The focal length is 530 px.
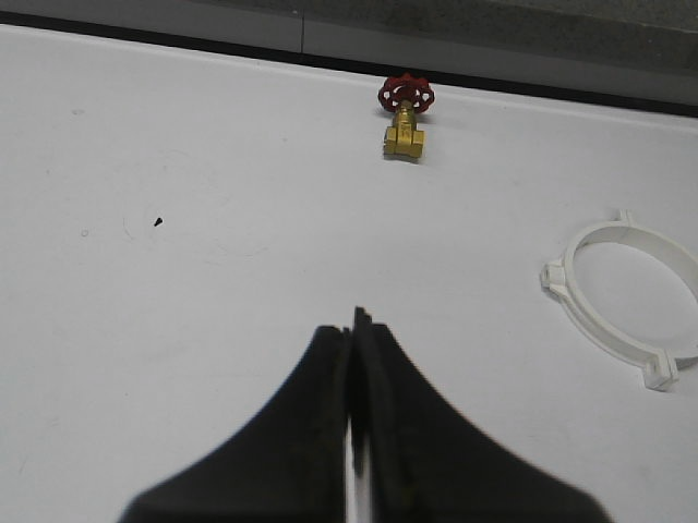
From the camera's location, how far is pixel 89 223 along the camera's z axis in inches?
15.81

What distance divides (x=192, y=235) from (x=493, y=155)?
0.28 m

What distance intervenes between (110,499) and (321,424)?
0.886 feet

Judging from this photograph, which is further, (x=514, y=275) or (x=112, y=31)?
(x=112, y=31)

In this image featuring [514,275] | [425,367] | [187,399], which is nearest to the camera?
[187,399]

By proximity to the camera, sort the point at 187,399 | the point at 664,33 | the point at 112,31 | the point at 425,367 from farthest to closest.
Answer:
the point at 112,31
the point at 664,33
the point at 425,367
the point at 187,399

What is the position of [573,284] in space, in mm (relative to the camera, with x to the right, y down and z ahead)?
(164, 35, 394)

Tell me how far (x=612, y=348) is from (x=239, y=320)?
26.0cm

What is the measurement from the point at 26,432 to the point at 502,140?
0.44 m

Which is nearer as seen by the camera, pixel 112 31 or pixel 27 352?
pixel 27 352

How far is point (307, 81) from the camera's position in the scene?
0.54 meters

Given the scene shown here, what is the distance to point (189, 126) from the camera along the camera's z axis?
47.9cm

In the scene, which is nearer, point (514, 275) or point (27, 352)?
point (27, 352)

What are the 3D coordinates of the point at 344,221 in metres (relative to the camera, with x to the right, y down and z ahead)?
(-0.005, -0.013, 0.431)

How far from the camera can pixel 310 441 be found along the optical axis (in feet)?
0.24

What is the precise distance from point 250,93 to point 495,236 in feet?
0.88

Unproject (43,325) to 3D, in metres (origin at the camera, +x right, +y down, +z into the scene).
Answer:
(-0.198, 0.057, 0.348)

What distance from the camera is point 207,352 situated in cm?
34.9

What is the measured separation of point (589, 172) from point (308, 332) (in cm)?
31.1

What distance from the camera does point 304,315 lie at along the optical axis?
37.4cm

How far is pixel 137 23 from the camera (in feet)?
1.79

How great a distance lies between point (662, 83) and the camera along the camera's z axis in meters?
0.55

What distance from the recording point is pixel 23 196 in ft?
1.35
